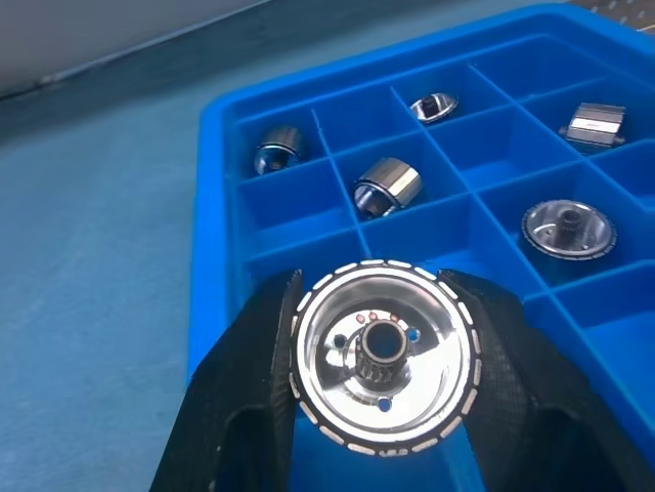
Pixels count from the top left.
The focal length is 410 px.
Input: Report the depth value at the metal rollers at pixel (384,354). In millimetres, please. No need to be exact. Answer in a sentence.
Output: That's 79mm.
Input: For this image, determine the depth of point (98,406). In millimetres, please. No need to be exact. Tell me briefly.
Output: Roughly 188mm from the viewpoint.
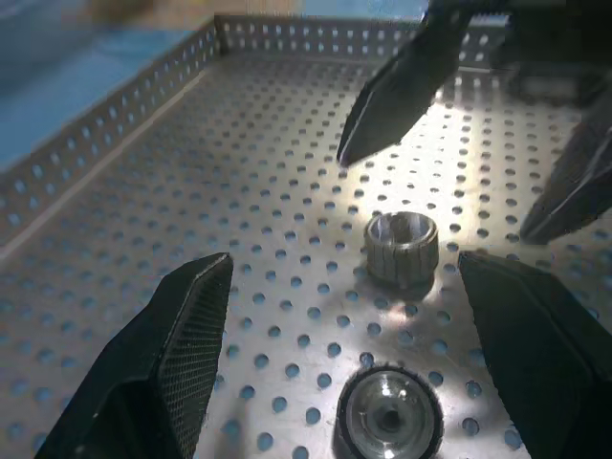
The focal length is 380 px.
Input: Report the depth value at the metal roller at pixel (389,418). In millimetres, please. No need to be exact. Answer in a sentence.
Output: That's 149mm.
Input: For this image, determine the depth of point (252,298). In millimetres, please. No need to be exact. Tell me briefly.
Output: Roughly 202mm from the viewpoint.
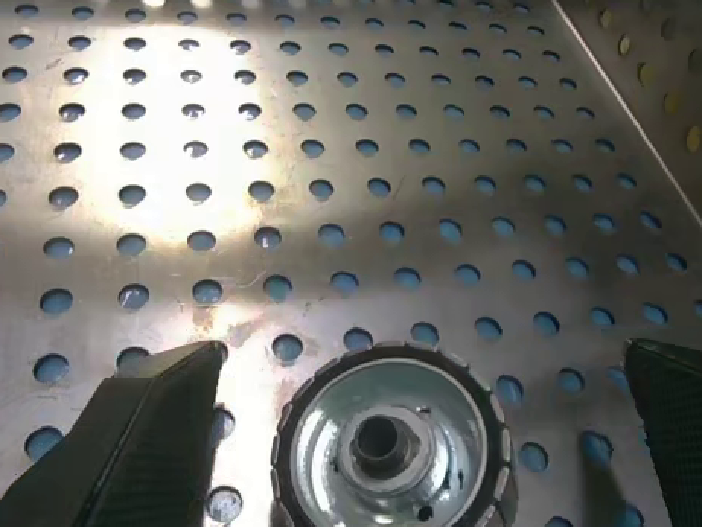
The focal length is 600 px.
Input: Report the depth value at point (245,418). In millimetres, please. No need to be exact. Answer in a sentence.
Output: That's 112mm.
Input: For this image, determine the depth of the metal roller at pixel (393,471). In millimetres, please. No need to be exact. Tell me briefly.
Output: Roughly 86mm from the viewpoint.
